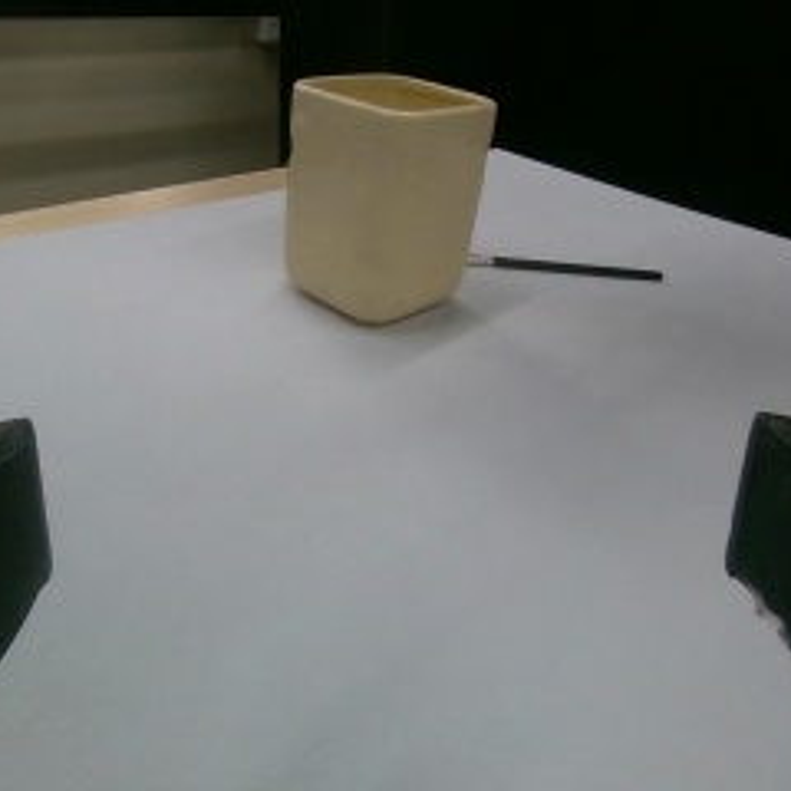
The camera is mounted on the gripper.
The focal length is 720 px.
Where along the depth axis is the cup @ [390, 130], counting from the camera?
0.315m
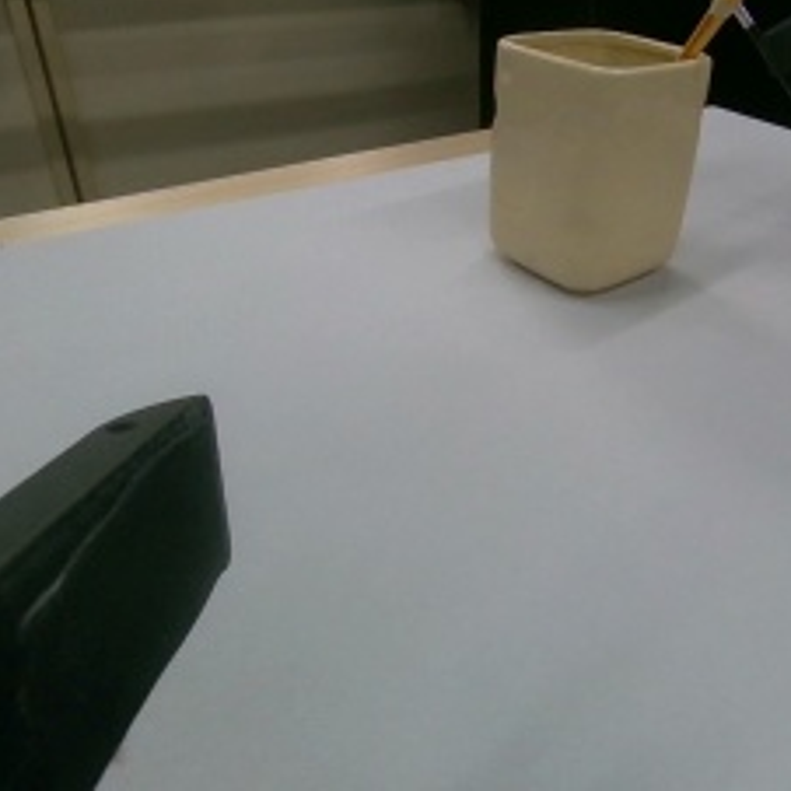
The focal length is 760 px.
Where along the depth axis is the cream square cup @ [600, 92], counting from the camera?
0.319m
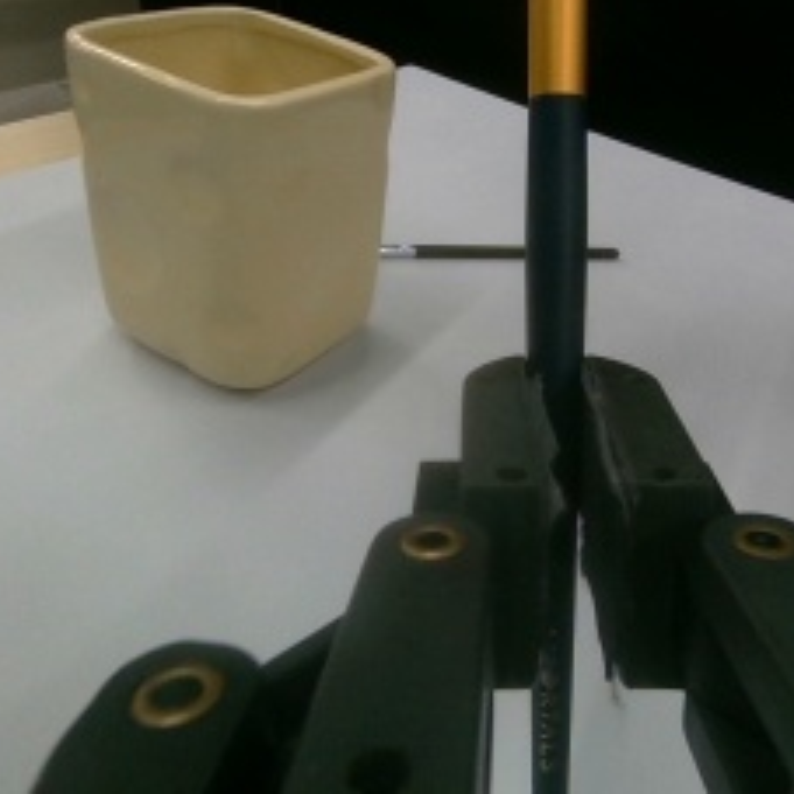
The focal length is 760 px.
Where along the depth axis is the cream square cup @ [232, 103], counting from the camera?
0.205m
